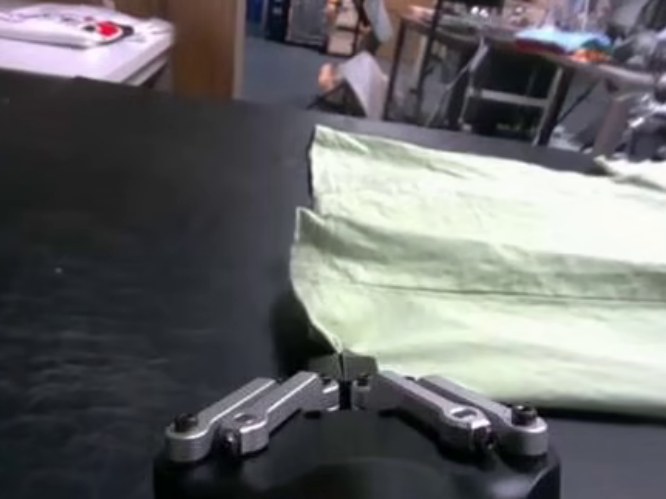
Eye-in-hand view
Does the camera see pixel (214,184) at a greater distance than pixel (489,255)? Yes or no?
Yes.
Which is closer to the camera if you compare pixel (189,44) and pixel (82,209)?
Pixel (82,209).
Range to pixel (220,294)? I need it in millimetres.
~258 mm.
